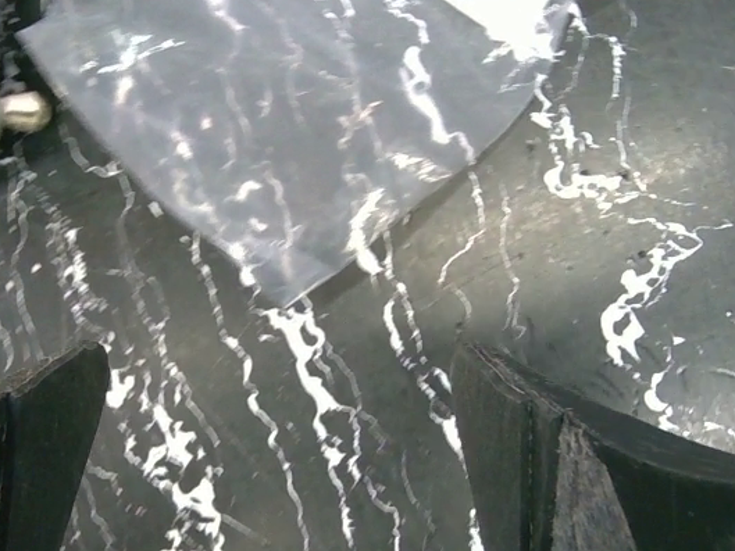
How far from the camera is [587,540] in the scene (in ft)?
0.264

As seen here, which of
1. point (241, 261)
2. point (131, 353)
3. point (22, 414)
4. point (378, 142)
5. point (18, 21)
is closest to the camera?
point (22, 414)

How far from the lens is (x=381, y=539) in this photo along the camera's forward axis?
0.312m

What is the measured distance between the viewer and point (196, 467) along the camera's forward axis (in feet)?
1.125

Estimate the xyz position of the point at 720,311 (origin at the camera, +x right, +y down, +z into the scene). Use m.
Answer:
(0.149, 0.016, 0.270)

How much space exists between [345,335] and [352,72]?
5.39 inches

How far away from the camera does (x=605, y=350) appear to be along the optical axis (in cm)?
28.2

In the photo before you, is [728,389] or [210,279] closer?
[728,389]

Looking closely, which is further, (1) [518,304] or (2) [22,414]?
(1) [518,304]

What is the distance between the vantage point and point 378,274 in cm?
31.2

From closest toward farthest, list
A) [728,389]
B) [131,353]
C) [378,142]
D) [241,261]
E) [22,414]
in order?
[22,414] → [728,389] → [378,142] → [241,261] → [131,353]

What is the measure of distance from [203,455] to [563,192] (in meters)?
0.240

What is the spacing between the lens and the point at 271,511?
32.9 centimetres

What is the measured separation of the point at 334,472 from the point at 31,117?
282 mm

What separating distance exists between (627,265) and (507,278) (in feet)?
0.169

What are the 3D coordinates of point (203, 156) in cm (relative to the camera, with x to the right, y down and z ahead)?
(-9.5, -6.9, 34.1)

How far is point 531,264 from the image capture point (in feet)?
0.954

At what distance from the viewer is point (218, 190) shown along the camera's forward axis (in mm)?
338

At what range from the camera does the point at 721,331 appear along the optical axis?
0.883ft

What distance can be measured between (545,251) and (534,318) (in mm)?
32

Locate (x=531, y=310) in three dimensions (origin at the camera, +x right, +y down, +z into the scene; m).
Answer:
(0.076, 0.016, 0.291)

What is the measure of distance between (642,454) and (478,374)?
51mm

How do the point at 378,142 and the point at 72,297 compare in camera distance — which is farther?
the point at 72,297
